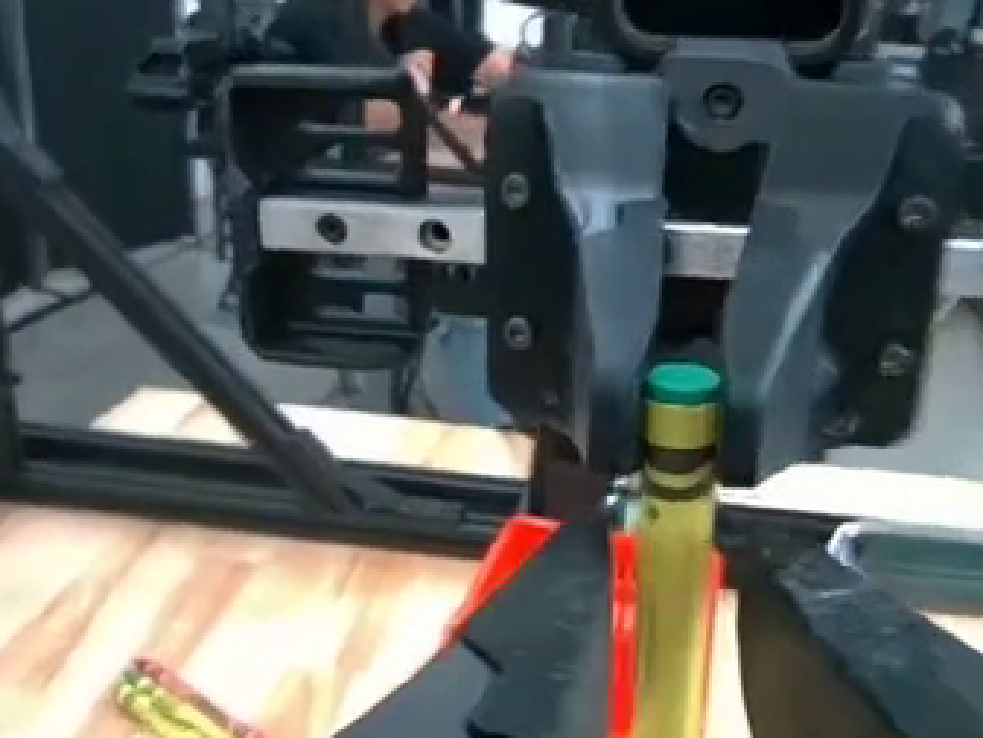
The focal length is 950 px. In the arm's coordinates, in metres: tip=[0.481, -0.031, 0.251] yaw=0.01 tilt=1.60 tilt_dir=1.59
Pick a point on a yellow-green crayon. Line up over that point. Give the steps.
Yellow-green crayon: at (675, 526)
Where the gripper would land: (676, 664)
Offset right in the picture ≈ -0.003 m
Offset up in the picture ≈ -0.005 m (as if seen from straight overhead; perspective puts the point's pixel above the landing spot)
Picture right, in the arm's axes = (cos(yaw), sin(yaw)) = (cos(0.01), sin(0.01)) = (1.000, 0.010)
Picture up, in the arm's axes = (-sin(yaw), cos(yaw)) = (-0.010, 1.000)
Move = offset right × picture right + offset up × picture up = -0.003 × (1.000, 0.010) + (-0.005) × (-0.010, 1.000) = (-0.003, -0.005) m
Goal = tip + move = (0.481, -0.031) + (-0.003, -0.005) = (0.478, -0.036) m
Distance to move = √((-0.003)² + (-0.005)²) = 0.006 m
Lined up before moving (within 0.02 m)? 0.006 < 0.02, so yes
